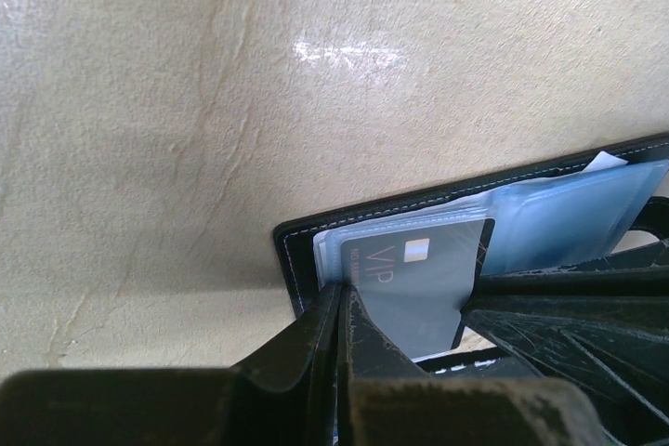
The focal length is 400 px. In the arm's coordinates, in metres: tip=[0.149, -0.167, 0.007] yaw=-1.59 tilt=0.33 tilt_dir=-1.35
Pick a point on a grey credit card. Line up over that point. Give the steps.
Grey credit card: pixel (412, 268)
Spot straight below the gripper: (336, 280)
Error right in the picture ≈ 0.026 m
Error up in the picture ≈ 0.008 m
Picture right, in the arm's axes = (cos(yaw), sin(yaw)) = (cos(-1.59), sin(-1.59)) = (-0.019, -1.000)
Picture up, in the arm's axes = (-sin(yaw), cos(yaw)) = (1.000, -0.019)
Move = error right * picture right + error up * picture up = 0.026 * (-0.019, -1.000) + 0.008 * (1.000, -0.019) = (0.008, -0.026) m
New position = tip + move = (0.149, -0.167) + (0.008, -0.026) = (0.157, -0.193) m
Length of the move = sqrt(0.008^2 + (-0.026)^2) = 0.027 m
Already lined up (within 0.02 m)? 0.027 >= 0.02, so no
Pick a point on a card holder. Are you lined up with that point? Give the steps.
Card holder: pixel (655, 148)
Spot straight below the gripper: (336, 280)
Error right in the picture ≈ 0.124 m
Error up in the picture ≈ 0.039 m
Picture right, in the arm's axes = (cos(yaw), sin(yaw)) = (cos(-1.59), sin(-1.59)) = (-0.019, -1.000)
Picture up, in the arm's axes = (-sin(yaw), cos(yaw)) = (1.000, -0.019)
Move = error right * picture right + error up * picture up = 0.124 * (-0.019, -1.000) + 0.039 * (1.000, -0.019) = (0.037, -0.125) m
New position = tip + move = (0.149, -0.167) + (0.037, -0.125) = (0.186, -0.292) m
Length of the move = sqrt(0.037^2 + (-0.125)^2) = 0.130 m
Lined up (within 0.02 m)? 0.130 >= 0.02, so no
